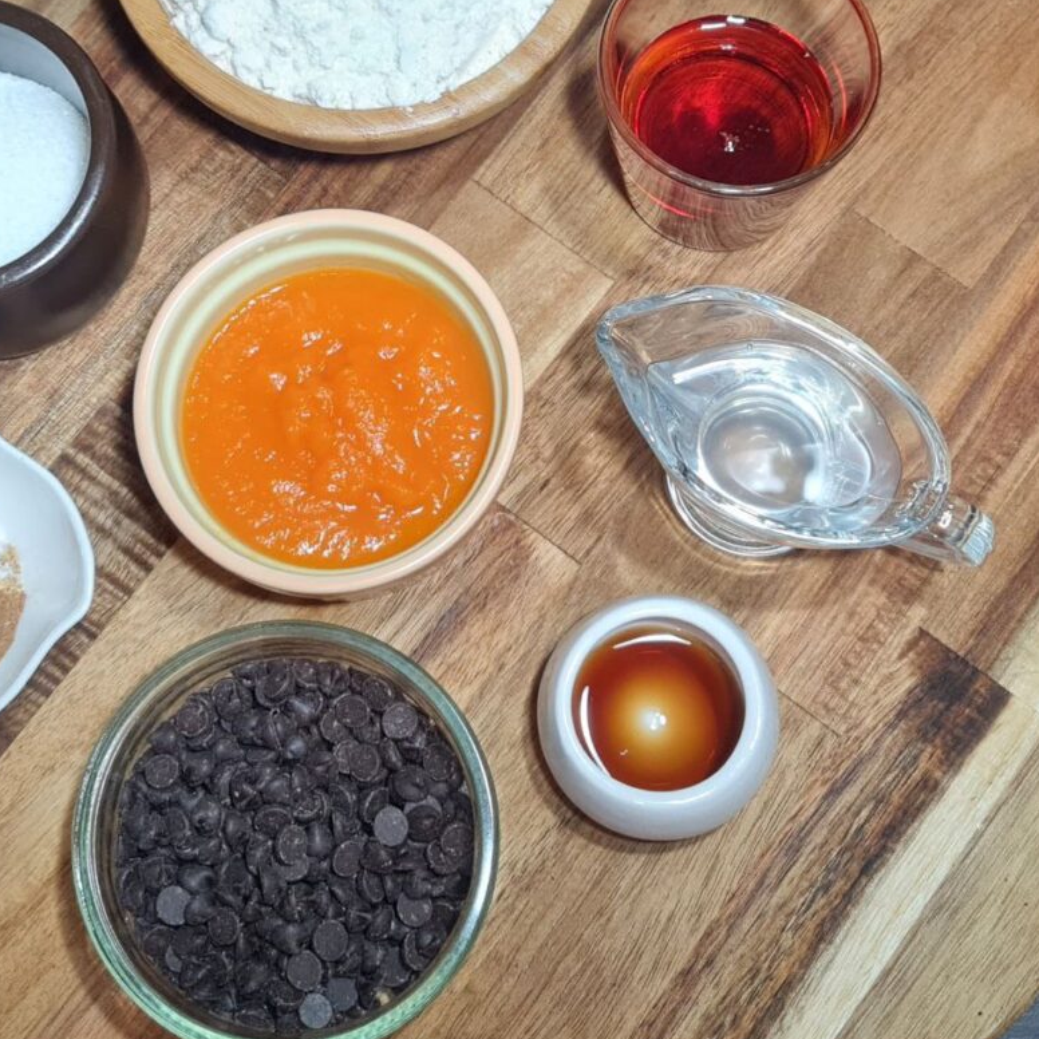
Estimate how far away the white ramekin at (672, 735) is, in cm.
38.2
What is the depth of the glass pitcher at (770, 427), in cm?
41.0
